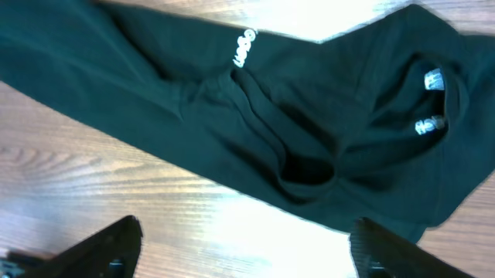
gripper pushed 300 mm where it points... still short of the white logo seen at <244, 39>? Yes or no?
No.

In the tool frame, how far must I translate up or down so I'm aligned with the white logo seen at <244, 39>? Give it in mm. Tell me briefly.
Shift 57 mm up.

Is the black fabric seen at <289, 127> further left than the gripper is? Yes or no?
No.

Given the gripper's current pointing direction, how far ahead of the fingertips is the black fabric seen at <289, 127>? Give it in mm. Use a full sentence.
The forward distance from the fingertips along the gripper's axis to the black fabric seen at <289, 127> is 149 mm.

